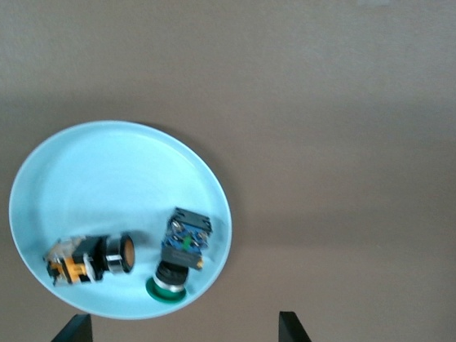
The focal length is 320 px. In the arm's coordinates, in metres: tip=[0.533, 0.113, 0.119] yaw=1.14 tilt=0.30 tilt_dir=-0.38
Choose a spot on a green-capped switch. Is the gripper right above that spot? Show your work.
Green-capped switch: pixel (179, 255)
Going straight down, the gripper lands at: (192, 229)
Error right in the picture: about -0.012 m
Error up in the picture: about -0.022 m
Picture right, in the arm's axes = (cos(yaw), sin(yaw)) = (cos(1.14), sin(1.14)) = (0.418, 0.909)
Picture up, in the arm's axes = (-sin(yaw), cos(yaw)) = (-0.909, 0.418)
Move = error right * picture right + error up * picture up = -0.012 * (0.418, 0.909) + (-0.022) * (-0.909, 0.418) = (0.015, -0.020) m
Target = tip + move = (0.533, 0.113) + (0.015, -0.020) = (0.548, 0.093) m
Length of the move = sqrt(0.015^2 + (-0.020)^2) = 0.025 m
Lined up (within 0.02 m)? 0.025 >= 0.02, so no
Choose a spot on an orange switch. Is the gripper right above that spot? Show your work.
Orange switch: pixel (91, 259)
Going straight down, the gripper lands at: (192, 229)
Error right in the picture: about -0.081 m
Error up in the picture: about -0.020 m
Picture right, in the arm's axes = (cos(yaw), sin(yaw)) = (cos(1.14), sin(1.14)) = (0.418, 0.909)
Picture up, in the arm's axes = (-sin(yaw), cos(yaw)) = (-0.909, 0.418)
Move = error right * picture right + error up * picture up = -0.081 * (0.418, 0.909) + (-0.020) * (-0.909, 0.418) = (-0.016, -0.082) m
Target = tip + move = (0.533, 0.113) + (-0.016, -0.082) = (0.517, 0.031) m
Length of the move = sqrt((-0.016)^2 + (-0.082)^2) = 0.084 m
Lined up (within 0.02 m)? 0.084 >= 0.02, so no
